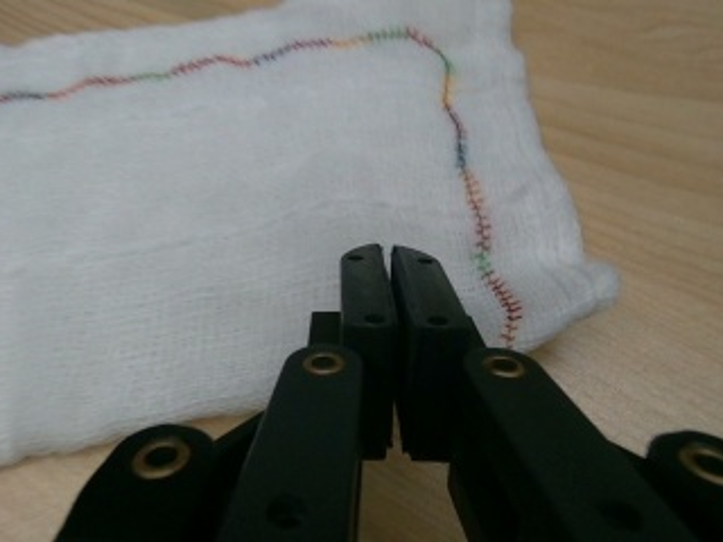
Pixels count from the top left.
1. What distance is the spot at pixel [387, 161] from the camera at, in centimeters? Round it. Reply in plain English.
About 13 cm from the camera.
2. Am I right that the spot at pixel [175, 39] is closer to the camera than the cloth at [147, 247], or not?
no
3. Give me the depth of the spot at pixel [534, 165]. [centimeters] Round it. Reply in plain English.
The spot at pixel [534, 165] sits about 12 cm away.
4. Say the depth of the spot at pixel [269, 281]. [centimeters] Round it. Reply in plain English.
Looks like 10 cm.
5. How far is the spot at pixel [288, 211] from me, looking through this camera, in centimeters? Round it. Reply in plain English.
Roughly 12 cm.
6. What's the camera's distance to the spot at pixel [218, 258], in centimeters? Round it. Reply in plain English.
It's roughly 11 cm from the lens.
